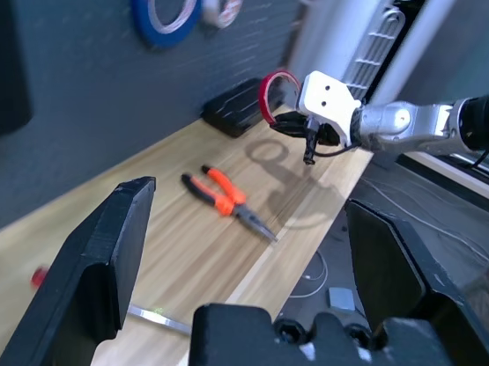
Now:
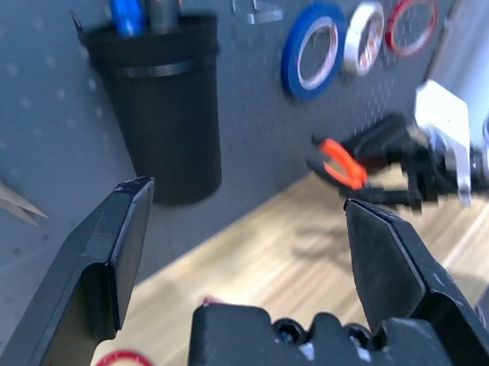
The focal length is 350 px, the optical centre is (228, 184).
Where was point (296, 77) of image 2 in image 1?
[148, 16]
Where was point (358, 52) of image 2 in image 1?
[219, 3]
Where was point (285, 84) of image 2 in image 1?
[137, 23]
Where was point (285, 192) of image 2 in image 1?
[145, 149]
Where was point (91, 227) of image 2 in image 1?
on the gripper
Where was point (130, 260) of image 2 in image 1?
on the gripper
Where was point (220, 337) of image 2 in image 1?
on the gripper
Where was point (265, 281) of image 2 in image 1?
hidden
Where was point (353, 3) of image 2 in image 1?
out of view
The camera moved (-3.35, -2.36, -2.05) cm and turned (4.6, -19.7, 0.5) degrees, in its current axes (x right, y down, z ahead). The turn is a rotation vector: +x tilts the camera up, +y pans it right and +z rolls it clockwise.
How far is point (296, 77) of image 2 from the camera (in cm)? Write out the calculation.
Same point in image 1: (148, 16)
Lens distortion: small
Without the rotation = (148, 16) rotated by (-4.6, 19.7, -0.5) degrees = (269, 52)
Shift in x = 269 - 296 = -27 px
Pixels from centre = 269 - 228 = 41 px
Depth = (focal length * move right - pixels from centre * move ahead) / shift = (350 * (-3.35) - 41 * (-2.05)) / (-27) = (-1172.5 - (-84.05)) / (-27) = -1088.45 / (-27) = 40.3 cm
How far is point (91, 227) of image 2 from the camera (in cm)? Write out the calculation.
Same point in image 1: it moves with the camera, so can't triangulate
Estimated depth ~ 9.2 cm
